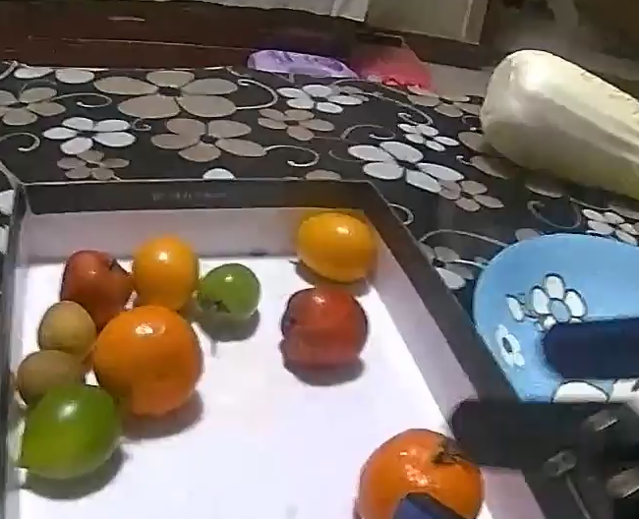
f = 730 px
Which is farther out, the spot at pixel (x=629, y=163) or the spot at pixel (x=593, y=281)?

The spot at pixel (x=629, y=163)

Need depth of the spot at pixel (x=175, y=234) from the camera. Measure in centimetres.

35 cm

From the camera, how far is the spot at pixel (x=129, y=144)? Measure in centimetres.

46 cm

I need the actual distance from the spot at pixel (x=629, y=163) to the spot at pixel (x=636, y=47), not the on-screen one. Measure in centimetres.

299 cm

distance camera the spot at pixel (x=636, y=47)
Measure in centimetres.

306 cm

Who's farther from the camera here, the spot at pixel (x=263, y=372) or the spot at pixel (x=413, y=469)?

The spot at pixel (x=263, y=372)

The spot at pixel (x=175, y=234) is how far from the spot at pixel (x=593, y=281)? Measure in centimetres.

22 cm

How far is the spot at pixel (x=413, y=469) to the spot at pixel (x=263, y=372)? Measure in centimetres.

10 cm

